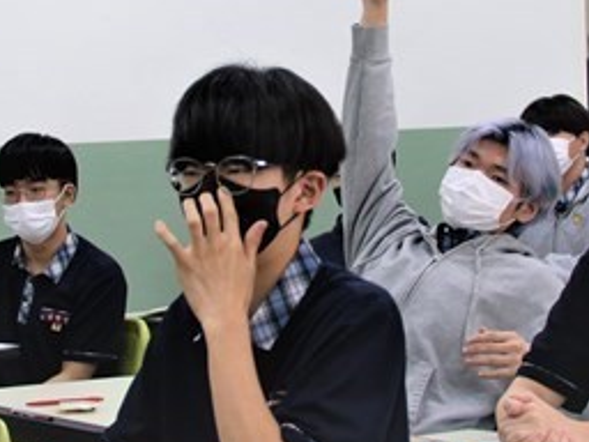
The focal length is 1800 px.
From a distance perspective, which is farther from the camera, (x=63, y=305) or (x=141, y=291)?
(x=141, y=291)

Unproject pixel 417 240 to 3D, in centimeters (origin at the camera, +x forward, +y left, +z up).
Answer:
(369, -25, -4)

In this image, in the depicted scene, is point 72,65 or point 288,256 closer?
point 288,256

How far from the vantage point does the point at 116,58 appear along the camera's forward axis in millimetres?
6309

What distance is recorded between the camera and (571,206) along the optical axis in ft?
15.7

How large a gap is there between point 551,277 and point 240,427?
4.92 feet

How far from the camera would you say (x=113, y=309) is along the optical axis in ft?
15.8

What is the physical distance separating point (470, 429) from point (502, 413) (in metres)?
0.57

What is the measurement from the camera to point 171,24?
6.43 metres

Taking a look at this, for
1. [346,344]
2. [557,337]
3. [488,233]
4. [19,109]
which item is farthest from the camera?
[19,109]

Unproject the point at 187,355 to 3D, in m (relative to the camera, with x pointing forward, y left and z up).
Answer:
(2.36, 0.14, -0.18)

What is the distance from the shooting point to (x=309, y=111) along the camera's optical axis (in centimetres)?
230

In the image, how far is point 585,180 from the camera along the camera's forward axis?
4.96 meters

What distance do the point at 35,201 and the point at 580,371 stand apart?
2.40 m

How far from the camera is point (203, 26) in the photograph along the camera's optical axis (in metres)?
6.50

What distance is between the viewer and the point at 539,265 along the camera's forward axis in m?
3.53

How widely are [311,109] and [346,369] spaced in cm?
34

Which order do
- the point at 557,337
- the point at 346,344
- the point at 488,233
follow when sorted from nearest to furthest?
the point at 346,344, the point at 557,337, the point at 488,233

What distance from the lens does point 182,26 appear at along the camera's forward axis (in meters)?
6.45

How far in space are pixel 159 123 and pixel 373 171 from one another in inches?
108

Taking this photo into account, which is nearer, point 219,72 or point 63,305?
point 219,72

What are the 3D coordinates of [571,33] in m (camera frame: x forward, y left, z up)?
(7.34, -1.13, 0.76)

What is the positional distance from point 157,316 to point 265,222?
333cm
